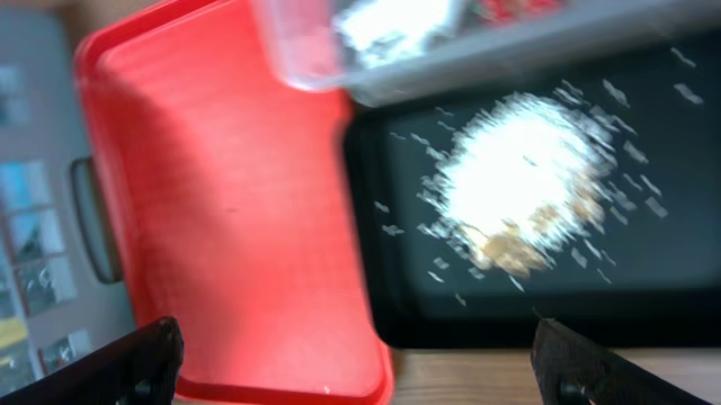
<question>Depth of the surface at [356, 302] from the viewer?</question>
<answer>around 33.0 centimetres</answer>
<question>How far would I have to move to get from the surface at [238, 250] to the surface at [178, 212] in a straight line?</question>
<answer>around 8.3 centimetres</answer>
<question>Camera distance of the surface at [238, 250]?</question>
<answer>around 36.7 centimetres</answer>
